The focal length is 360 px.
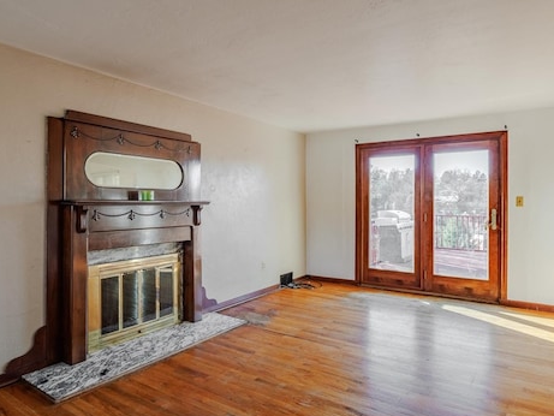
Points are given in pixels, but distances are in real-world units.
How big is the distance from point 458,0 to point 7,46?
3025 mm

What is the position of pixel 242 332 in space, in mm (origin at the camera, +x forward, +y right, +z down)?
(3673, -349, 1252)

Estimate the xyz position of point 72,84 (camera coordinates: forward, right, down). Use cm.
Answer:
(304, -168, -102)

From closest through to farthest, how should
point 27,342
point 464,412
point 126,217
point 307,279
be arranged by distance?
point 464,412, point 27,342, point 126,217, point 307,279

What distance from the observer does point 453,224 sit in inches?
194

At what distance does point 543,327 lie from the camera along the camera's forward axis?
372cm

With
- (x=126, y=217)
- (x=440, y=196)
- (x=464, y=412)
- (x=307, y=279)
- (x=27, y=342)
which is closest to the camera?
(x=464, y=412)

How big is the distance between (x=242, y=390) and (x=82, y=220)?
5.86ft

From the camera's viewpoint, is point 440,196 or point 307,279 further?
point 307,279

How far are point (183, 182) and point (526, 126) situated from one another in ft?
13.7

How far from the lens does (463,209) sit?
4.85 metres

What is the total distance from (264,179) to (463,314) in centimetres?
305

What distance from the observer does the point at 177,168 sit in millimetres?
3915

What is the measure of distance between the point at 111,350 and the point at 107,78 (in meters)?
2.39

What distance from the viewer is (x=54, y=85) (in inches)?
115

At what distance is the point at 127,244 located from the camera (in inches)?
131

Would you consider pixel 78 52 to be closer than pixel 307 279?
Yes

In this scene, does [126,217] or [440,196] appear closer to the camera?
[126,217]

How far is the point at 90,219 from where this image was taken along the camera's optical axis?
3009mm

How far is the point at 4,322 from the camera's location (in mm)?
2655

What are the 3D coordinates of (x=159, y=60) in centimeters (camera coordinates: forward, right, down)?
(295, -94, -118)

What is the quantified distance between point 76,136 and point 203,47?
4.27ft

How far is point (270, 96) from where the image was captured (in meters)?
3.94
